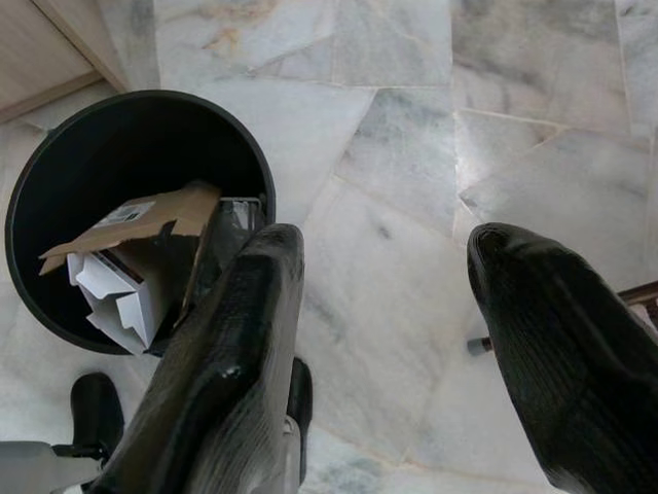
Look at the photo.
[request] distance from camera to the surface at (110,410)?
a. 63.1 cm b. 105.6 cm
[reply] a
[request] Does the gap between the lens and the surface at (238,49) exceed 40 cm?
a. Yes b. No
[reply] a
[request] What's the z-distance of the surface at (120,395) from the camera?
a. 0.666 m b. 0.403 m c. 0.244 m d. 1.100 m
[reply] a
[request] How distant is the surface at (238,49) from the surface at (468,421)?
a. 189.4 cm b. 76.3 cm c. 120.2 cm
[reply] b
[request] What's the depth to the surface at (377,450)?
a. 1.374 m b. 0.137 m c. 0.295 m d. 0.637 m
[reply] d
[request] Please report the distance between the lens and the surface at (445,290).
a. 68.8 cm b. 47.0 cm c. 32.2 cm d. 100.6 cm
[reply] a
